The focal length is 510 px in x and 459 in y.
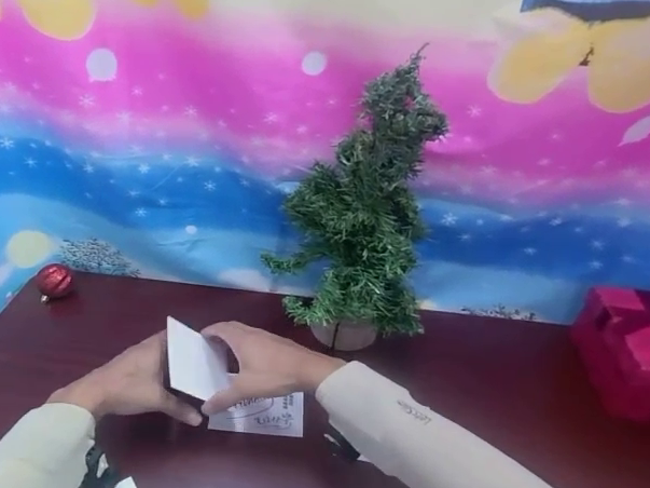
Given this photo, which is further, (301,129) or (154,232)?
(154,232)

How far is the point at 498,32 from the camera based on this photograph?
56.2cm

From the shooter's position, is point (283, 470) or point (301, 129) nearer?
point (283, 470)

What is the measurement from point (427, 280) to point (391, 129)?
0.332 m

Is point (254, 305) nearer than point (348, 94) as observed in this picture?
No

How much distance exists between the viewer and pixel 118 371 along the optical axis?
462 mm

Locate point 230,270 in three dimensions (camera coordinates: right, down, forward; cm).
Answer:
(-14.5, 4.4, 76.1)

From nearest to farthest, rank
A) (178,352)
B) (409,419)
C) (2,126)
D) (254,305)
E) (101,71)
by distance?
(409,419)
(178,352)
(101,71)
(2,126)
(254,305)

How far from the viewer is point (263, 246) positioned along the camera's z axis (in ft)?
2.447

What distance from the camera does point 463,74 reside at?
0.591 meters

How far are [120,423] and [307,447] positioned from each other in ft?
0.736

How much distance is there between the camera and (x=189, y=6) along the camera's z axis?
0.525 meters

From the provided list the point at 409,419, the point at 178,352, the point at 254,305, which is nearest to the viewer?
the point at 409,419

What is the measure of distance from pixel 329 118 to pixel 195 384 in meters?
0.373

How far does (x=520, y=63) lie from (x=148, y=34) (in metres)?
0.397

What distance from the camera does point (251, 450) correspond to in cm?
55.9

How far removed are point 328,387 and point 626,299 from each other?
44.3cm

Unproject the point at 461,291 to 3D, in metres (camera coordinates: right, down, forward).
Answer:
(0.193, 0.078, 0.780)

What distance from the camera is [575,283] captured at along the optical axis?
76.0 cm

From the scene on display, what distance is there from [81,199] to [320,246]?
357mm

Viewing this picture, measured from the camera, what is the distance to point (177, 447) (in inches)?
21.63

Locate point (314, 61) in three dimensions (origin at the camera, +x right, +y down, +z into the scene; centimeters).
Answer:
(-1.3, -22.6, 57.9)

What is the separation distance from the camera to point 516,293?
2.557 ft
